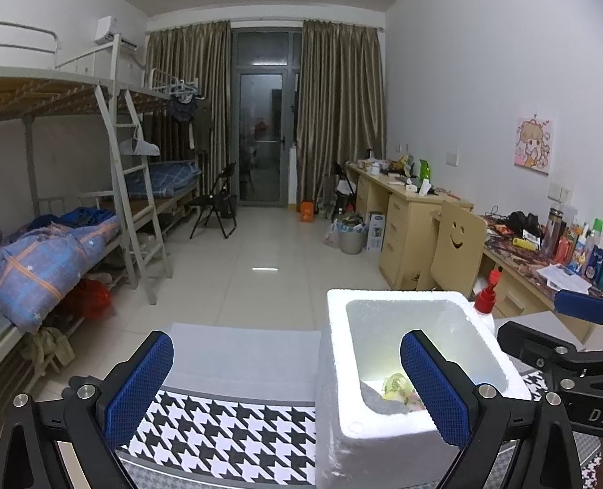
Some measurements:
- distance from camera to the spot at 55,262 (metres): 0.79
- point-to-point distance the spot at 408,431–the spot at 249,453 (metres): 0.21
- lens-to-spot at 408,431 distance (metres): 0.14
- sensor-to-spot at 267,288 distance (metres): 1.95
- the spot at 300,222 depth (metres): 3.35
- lens-to-spot at 286,115 distance (metres): 3.45
